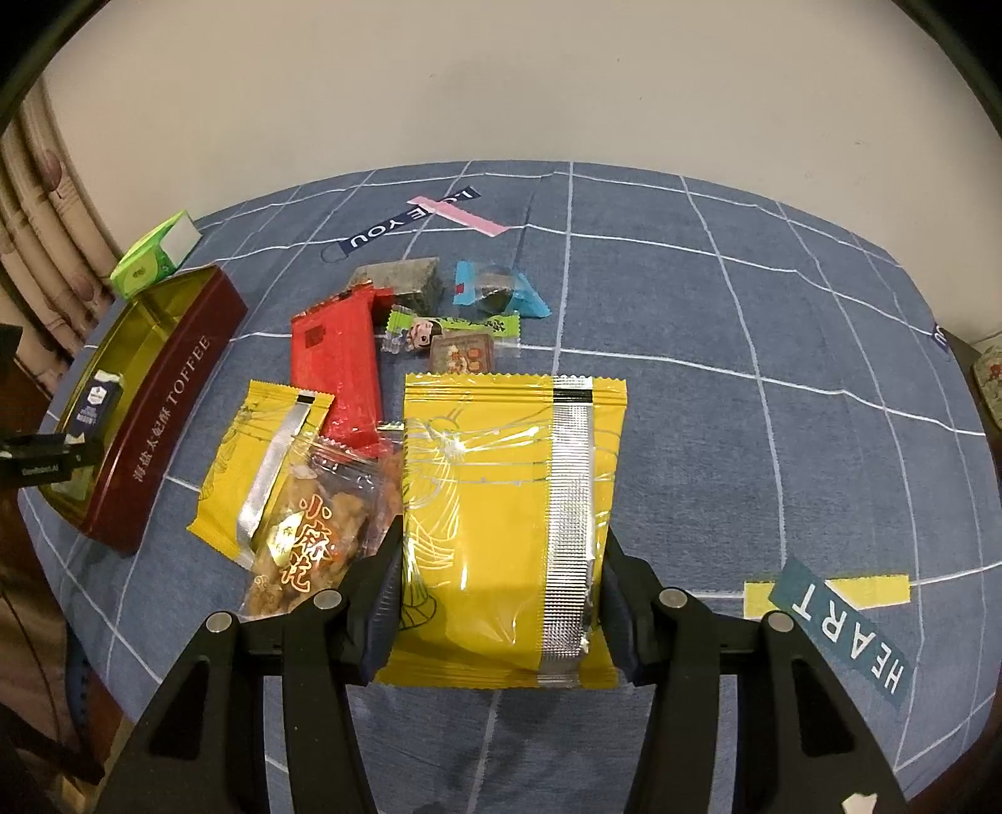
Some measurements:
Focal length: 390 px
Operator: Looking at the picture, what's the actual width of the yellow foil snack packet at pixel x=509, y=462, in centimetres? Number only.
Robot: 5.6
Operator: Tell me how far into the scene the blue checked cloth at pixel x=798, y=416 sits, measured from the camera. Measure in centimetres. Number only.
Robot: 17.8
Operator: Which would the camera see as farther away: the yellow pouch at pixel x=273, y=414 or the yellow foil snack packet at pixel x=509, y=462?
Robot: yellow pouch
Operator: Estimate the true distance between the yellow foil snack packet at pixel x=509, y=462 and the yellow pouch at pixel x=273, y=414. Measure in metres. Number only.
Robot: 0.148
